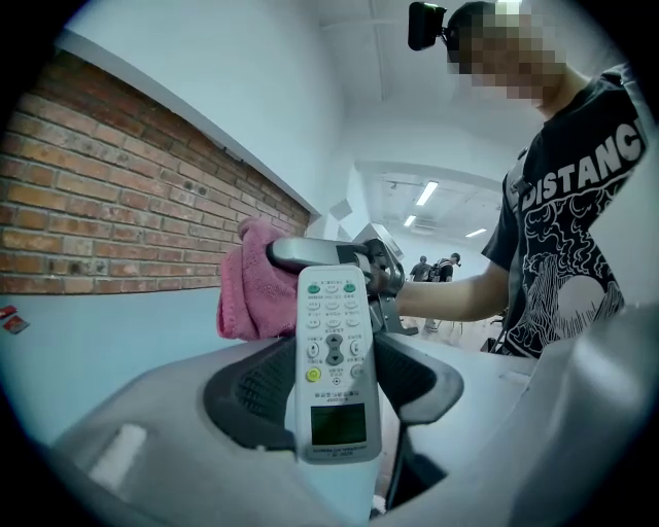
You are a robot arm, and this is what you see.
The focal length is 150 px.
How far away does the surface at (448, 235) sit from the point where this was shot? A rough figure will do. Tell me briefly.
In camera coordinates, the surface at (448, 235) has a depth of 4.28 metres.
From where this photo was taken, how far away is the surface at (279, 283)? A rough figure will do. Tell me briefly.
The camera is separated from the surface at (279, 283) by 0.10 metres.
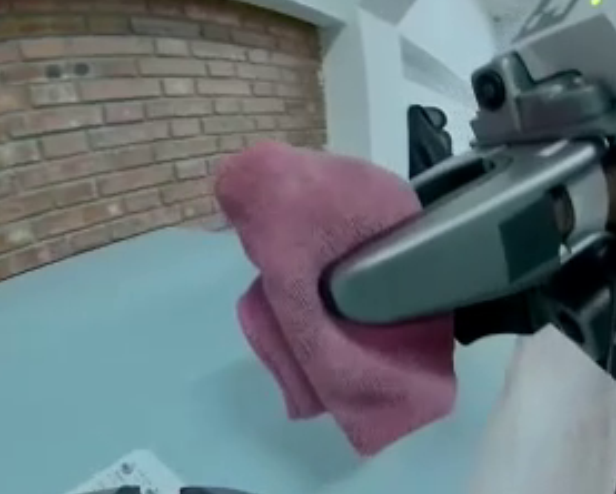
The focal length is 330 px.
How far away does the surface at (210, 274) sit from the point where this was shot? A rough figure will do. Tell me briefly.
In camera coordinates, the surface at (210, 274) has a depth of 0.51 metres.
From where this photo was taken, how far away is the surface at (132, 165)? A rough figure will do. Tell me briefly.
The camera is separated from the surface at (132, 165) by 0.78 metres.
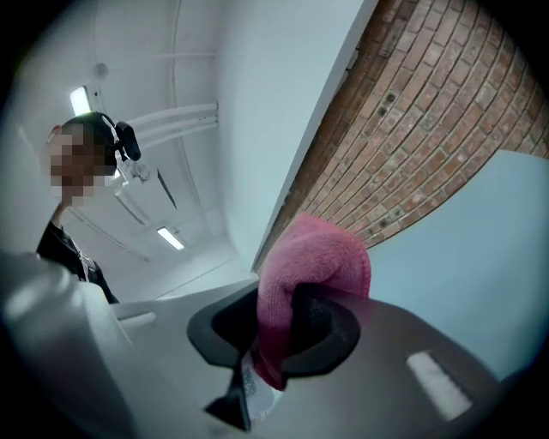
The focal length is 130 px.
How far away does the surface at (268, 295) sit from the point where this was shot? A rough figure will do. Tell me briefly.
In camera coordinates, the surface at (268, 295) has a depth of 0.08 metres.
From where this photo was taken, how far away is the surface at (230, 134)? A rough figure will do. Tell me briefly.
The camera is separated from the surface at (230, 134) by 1.24 metres.
